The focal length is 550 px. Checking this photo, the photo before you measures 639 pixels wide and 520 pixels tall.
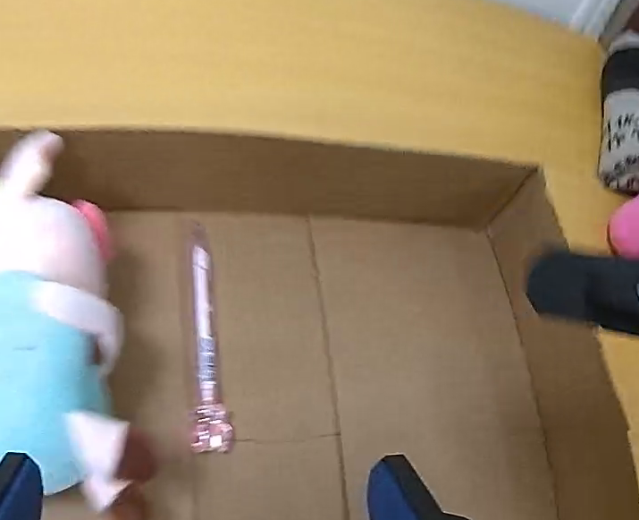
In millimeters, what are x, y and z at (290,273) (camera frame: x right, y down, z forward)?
(-19, 9, 360)

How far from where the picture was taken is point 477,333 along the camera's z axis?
15.31 inches

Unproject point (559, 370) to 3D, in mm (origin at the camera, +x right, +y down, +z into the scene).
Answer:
(170, 71, 354)

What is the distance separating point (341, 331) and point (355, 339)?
10 mm

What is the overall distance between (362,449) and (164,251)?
6.80 inches

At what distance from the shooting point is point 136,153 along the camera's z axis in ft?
1.01

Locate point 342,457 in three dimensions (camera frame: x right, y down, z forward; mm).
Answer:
(16, 112, 302)

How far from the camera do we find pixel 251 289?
34.3 cm

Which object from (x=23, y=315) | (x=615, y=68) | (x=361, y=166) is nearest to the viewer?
(x=23, y=315)

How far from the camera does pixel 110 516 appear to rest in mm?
230

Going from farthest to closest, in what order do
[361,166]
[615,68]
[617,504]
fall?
[615,68]
[361,166]
[617,504]

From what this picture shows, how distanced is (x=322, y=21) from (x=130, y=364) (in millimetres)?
448

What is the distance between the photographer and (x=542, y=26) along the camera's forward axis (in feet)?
2.61

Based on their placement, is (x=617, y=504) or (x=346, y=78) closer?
(x=617, y=504)

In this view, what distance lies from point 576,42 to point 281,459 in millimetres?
846

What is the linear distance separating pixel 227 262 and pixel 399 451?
0.16 metres

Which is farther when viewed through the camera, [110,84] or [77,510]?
[110,84]

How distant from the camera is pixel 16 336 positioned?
208mm

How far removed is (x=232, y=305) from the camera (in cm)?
33.2

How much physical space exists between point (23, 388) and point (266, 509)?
0.14 metres

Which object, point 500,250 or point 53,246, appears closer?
point 53,246

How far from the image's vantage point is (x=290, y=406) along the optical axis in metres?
0.31

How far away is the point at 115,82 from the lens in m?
0.43
